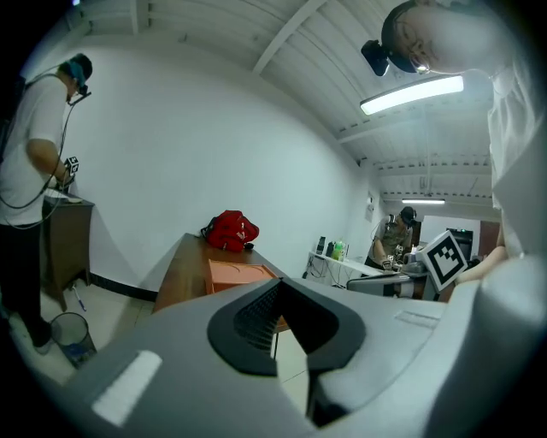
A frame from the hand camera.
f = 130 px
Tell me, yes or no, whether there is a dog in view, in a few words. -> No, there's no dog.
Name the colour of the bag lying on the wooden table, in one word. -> Red
Distance of pixel (220, 136) from the lens? Roughly is fine. -> 101 cm
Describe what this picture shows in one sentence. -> A fisheye view from a gripper shows a white-walled room where several people wearing headgear stand near tables and desks, with some items resting on a wooden surface.
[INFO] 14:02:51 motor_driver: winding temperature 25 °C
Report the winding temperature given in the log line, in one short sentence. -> The winding temperature is 25 °C.
